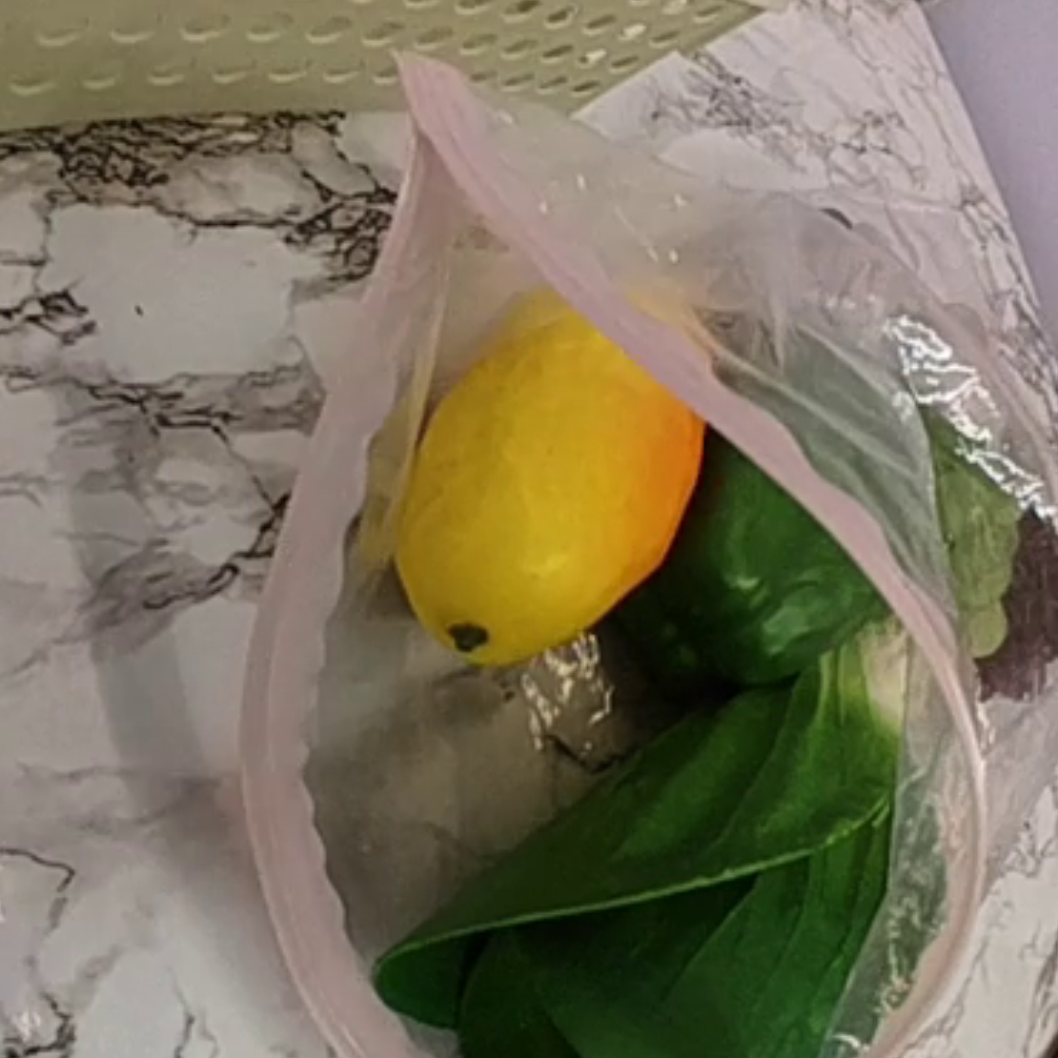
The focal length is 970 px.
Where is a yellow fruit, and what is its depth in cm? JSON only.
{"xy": [553, 470], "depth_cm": 17.5}
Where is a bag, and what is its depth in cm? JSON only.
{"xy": [401, 762], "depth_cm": 20.3}
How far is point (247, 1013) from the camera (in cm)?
17.1
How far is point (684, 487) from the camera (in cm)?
20.3
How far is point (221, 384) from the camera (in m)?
0.19
